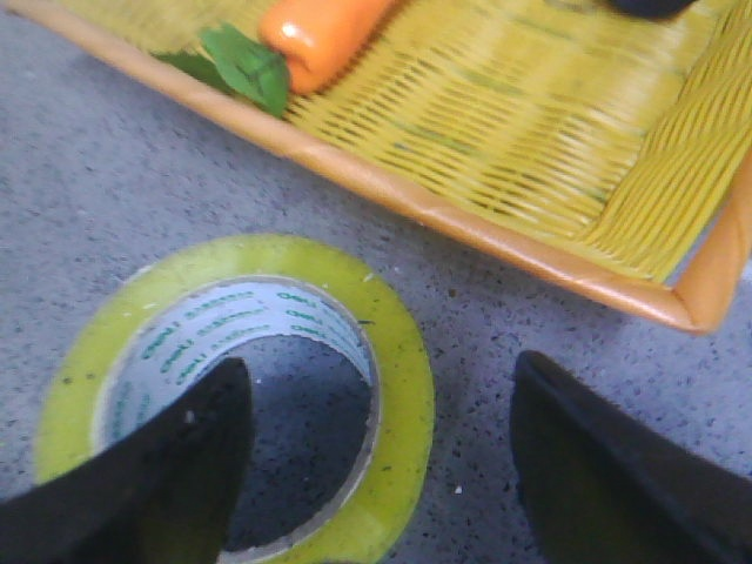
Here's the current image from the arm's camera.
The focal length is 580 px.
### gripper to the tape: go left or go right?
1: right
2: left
2

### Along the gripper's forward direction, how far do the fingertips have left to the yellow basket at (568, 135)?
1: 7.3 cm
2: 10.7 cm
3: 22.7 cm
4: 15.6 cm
4

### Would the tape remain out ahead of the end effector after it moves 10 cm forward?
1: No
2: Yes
1

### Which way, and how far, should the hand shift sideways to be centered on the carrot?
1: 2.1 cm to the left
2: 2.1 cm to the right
1

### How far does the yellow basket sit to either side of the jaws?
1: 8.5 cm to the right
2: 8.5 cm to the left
1

